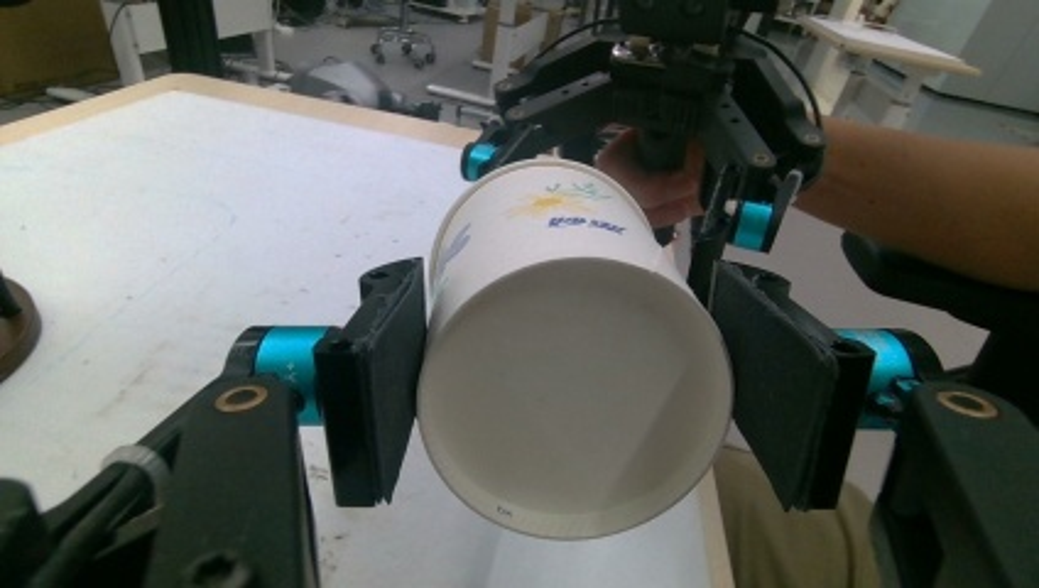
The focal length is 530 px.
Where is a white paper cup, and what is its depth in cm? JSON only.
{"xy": [574, 385], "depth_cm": 8.7}
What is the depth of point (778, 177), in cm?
18.1
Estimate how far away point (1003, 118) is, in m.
3.658
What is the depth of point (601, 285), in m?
0.083
